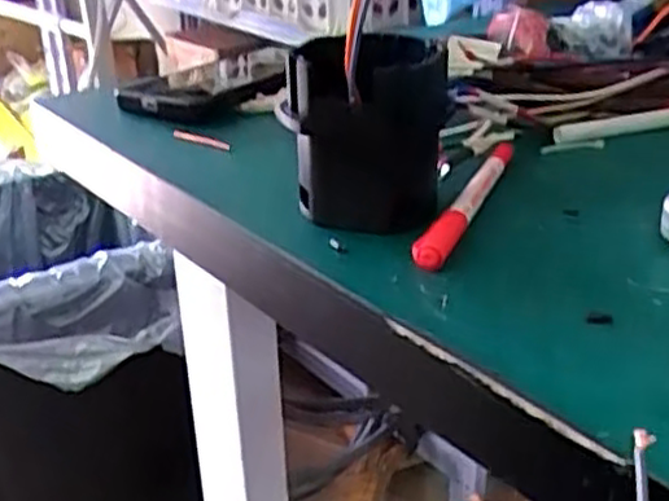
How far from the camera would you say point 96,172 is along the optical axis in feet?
1.690

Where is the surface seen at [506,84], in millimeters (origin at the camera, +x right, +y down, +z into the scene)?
(94, -91, 476)

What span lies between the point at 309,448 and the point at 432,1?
0.879 meters

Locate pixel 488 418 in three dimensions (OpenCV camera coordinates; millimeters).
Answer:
(51, 56, 290)

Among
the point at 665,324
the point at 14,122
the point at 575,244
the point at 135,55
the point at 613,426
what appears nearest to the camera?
the point at 613,426

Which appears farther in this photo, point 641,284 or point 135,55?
point 135,55

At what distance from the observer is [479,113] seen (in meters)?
0.466

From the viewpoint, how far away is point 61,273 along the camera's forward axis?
982 millimetres

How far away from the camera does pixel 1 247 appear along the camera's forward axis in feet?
4.105

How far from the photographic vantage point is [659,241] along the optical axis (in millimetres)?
368

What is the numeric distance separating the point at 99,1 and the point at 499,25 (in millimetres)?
1180

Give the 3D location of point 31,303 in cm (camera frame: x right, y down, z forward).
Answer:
(-33.1, 5.8, 96.6)

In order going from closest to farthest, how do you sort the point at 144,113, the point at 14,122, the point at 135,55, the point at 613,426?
the point at 613,426, the point at 144,113, the point at 135,55, the point at 14,122

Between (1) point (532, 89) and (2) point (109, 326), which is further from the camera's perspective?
(2) point (109, 326)

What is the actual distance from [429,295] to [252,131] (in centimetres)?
22.1

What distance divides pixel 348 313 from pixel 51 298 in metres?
0.709

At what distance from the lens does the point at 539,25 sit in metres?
0.517

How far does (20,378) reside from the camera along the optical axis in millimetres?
964

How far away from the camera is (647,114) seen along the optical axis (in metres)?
0.506

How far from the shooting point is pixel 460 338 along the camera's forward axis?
1.002 feet

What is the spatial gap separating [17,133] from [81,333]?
5.447 ft

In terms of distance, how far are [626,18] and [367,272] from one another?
331 mm

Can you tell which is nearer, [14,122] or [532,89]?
[532,89]
